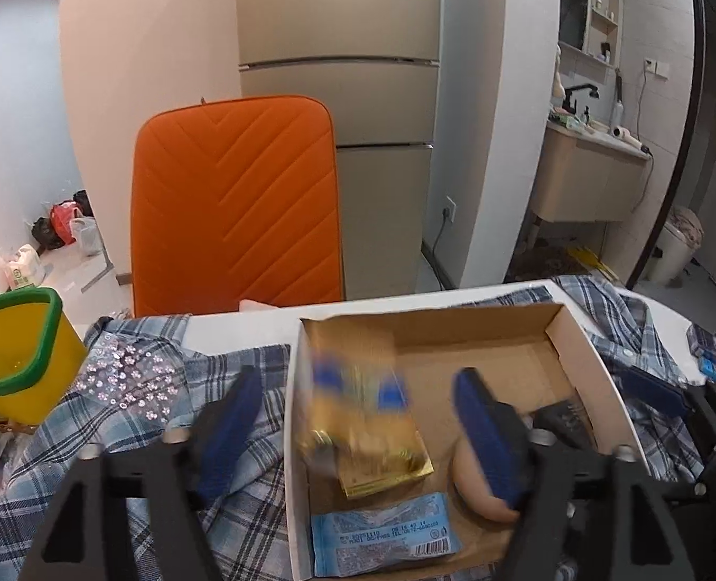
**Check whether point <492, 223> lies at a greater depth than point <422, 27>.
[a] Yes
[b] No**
a

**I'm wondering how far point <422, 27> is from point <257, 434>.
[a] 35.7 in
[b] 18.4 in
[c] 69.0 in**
a

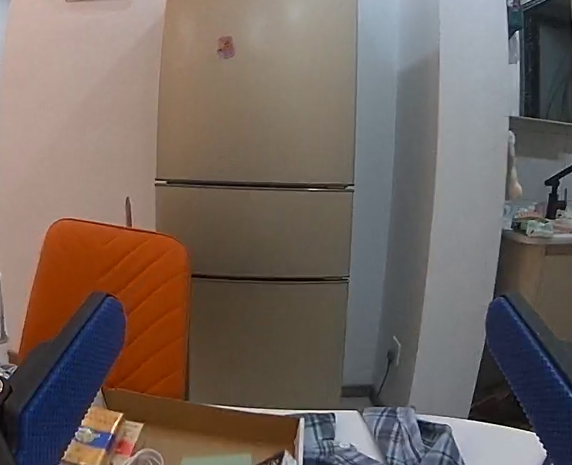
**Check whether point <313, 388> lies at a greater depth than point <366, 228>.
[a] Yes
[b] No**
b

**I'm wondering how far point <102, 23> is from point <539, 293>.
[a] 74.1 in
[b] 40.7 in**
a

